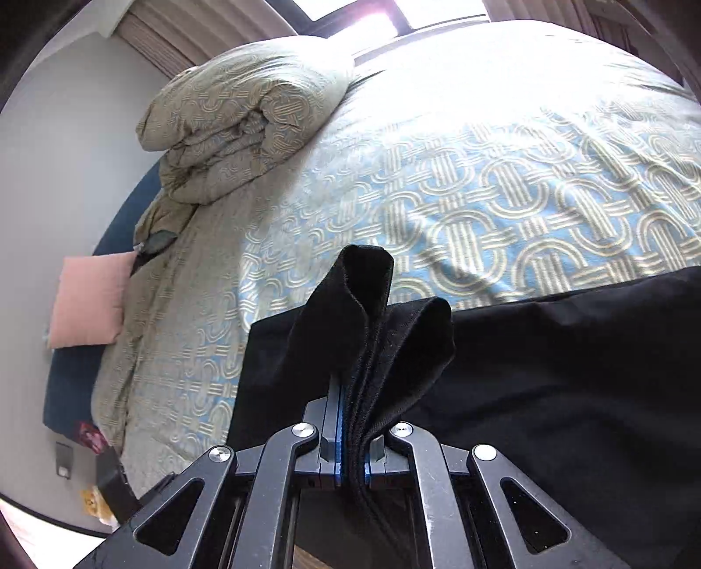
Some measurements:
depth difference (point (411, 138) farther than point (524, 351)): 7.0 in
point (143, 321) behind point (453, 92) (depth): 11.4 in
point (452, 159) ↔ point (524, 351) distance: 8.9 in
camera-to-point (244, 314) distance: 13.1 in
